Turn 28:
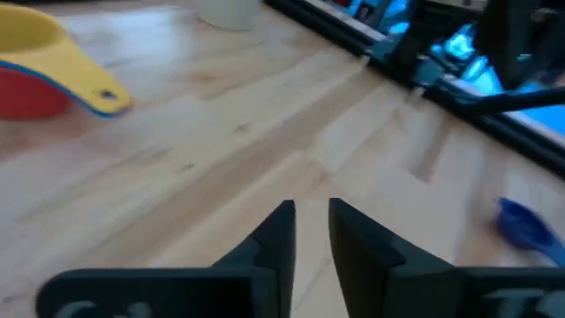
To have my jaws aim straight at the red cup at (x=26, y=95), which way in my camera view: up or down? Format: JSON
{"result": "up"}
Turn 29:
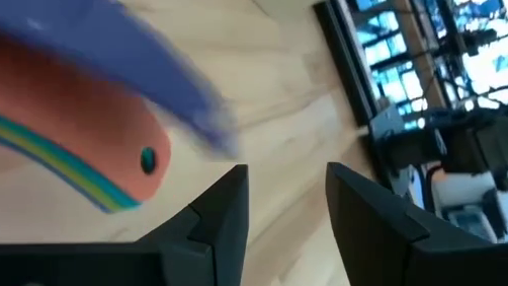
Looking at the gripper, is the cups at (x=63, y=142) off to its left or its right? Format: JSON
{"result": "left"}
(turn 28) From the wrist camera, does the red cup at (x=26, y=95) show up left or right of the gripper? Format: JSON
{"result": "left"}
